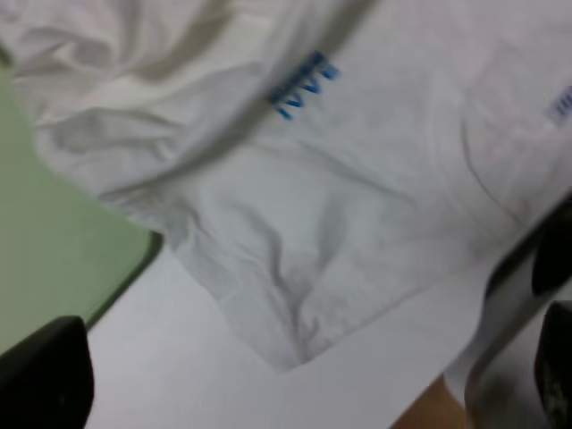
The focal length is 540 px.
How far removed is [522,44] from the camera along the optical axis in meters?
0.392

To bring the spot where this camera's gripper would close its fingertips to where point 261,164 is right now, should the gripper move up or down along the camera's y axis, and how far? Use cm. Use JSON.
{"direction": "up", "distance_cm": 7.1}

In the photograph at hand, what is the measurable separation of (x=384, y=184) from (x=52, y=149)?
250 mm

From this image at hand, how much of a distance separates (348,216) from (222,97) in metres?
0.129

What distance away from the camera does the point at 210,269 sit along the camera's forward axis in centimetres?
40.1

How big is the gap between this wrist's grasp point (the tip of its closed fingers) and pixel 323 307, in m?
0.271

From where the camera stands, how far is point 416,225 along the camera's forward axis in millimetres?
392

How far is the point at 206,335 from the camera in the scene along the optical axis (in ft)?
1.303

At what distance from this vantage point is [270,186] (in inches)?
15.81

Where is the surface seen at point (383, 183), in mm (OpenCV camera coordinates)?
(68, -25, 396)

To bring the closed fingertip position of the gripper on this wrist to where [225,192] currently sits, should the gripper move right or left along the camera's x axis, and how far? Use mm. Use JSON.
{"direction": "left", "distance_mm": 52}

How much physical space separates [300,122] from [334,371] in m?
0.182

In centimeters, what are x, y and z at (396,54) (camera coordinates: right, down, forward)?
(7.7, -12.1, 40.0)

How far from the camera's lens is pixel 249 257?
399 mm

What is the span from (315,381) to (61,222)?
0.223 m

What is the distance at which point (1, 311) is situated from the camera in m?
0.408

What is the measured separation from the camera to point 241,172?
40.3 cm

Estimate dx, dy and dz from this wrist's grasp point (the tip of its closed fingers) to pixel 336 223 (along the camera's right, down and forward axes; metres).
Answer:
(0.030, -0.026, 0.272)

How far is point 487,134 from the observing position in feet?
1.297

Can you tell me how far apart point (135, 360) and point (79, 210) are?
0.120 meters

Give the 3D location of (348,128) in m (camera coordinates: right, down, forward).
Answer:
(0.042, -0.067, 0.401)
